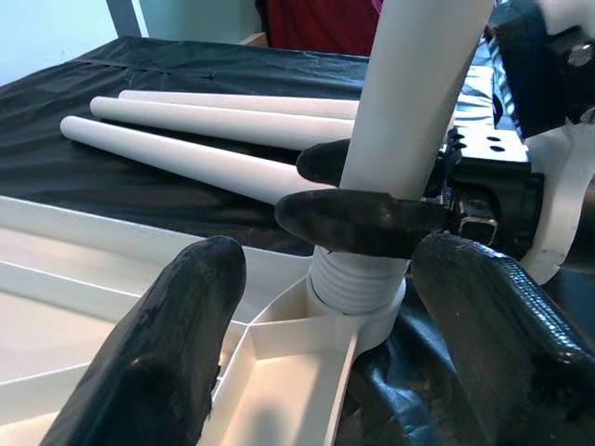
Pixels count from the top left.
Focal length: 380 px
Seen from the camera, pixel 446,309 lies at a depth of 0.086 meters.
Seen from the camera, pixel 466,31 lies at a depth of 0.130 meters.
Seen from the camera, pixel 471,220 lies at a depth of 0.142 meters.
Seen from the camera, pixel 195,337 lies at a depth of 0.068 meters.
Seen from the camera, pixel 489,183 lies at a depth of 0.148 meters.
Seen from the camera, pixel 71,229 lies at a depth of 0.290 meters.
